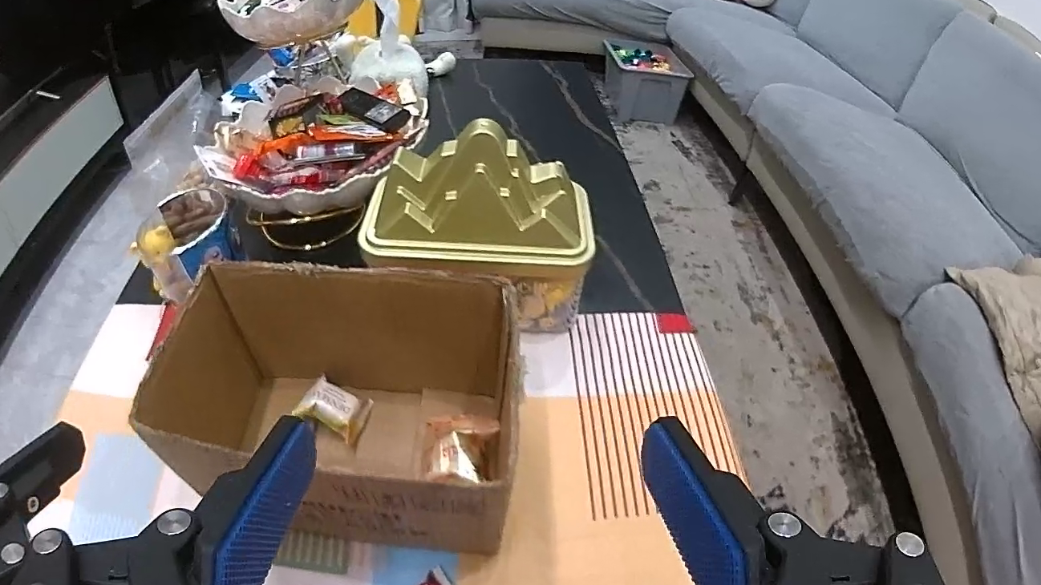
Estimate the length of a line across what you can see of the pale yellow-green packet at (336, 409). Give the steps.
True span ≈ 5.6 cm
Edges: (305, 393), (365, 424)
Span in pixels = √((365 - 305)² + (424 - 393)²) = 68 px
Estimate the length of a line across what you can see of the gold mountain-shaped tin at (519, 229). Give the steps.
True span ≈ 19.3 cm
Edges: (386, 174), (593, 260)
Span in pixels = √((593 - 386)² + (260 - 174)²) = 224 px
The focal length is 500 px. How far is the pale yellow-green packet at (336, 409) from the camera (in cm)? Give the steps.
Distance from the camera = focal length × true span / span in pixels = 500 × 5.6 / 68 = 41.2 cm
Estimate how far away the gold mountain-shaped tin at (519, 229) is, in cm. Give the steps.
Distance from the camera = focal length × true span / span in pixels = 500 × 19.3 / 224 = 43.1 cm
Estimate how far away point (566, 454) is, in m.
0.40
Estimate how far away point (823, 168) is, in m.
0.81
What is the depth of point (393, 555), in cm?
33.3
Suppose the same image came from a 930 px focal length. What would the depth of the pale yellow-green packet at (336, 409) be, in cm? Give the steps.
Distance from the camera = focal length × true span / span in pixels = 930 × 5.6 / 68 = 76.6 cm
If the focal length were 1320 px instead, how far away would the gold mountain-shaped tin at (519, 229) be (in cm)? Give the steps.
Distance from the camera = focal length × true span / span in pixels = 1320 × 19.3 / 224 = 113.7 cm
